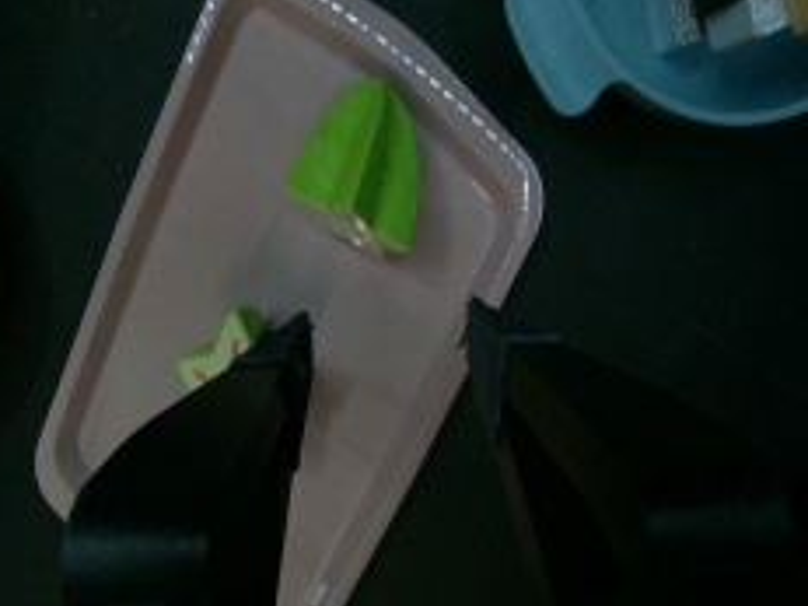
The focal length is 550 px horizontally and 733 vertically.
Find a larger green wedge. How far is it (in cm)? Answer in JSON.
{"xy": [358, 173], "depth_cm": 19.1}
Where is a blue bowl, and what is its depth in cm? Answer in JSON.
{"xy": [575, 15], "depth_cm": 16.8}
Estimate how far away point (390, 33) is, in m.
0.21
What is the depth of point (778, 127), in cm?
21.4
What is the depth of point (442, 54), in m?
0.22
